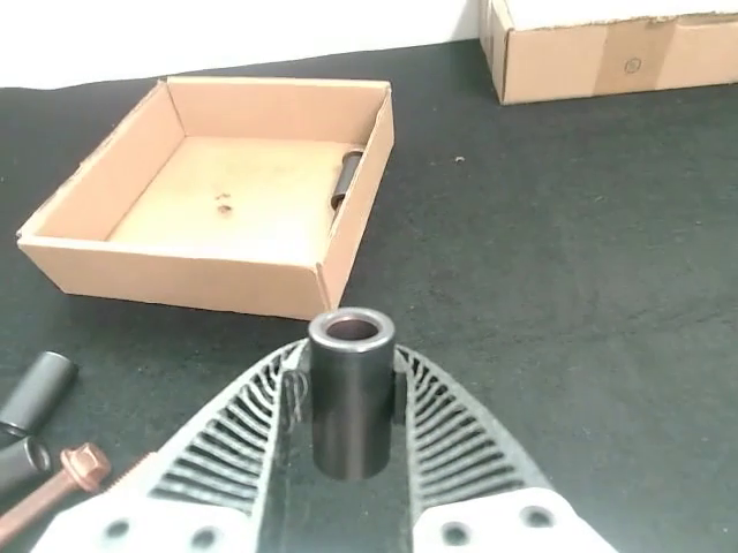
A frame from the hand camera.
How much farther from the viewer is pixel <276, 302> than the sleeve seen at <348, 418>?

The camera's distance to pixel <276, 302> is greater than its distance to the sleeve seen at <348, 418> by 133 millimeters.

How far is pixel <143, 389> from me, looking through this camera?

Pixel <143, 389> is at a depth of 249 millimeters.

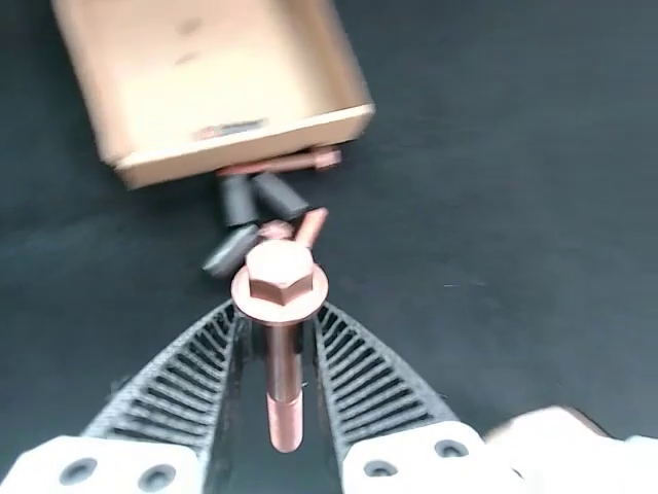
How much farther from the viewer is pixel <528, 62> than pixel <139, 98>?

The camera's distance to pixel <528, 62> is greater than its distance to pixel <139, 98> by 102 millimeters.

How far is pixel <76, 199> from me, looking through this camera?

Pixel <76, 199> is at a depth of 287 millimeters.

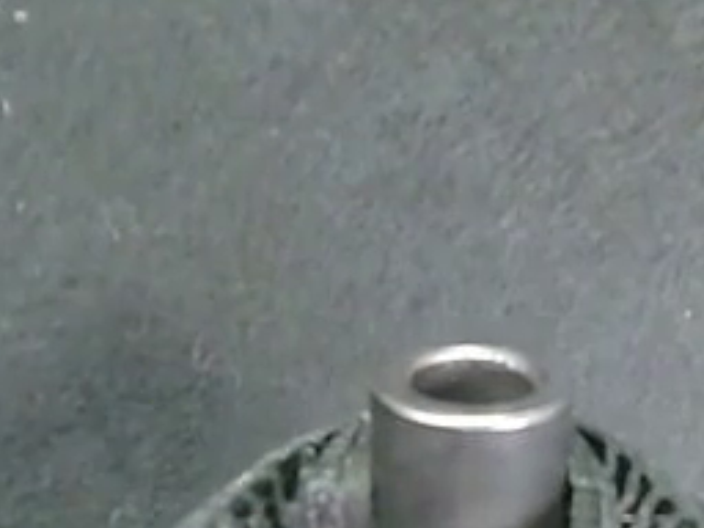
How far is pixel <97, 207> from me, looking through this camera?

Pixel <97, 207> is at a depth of 173 millimeters.

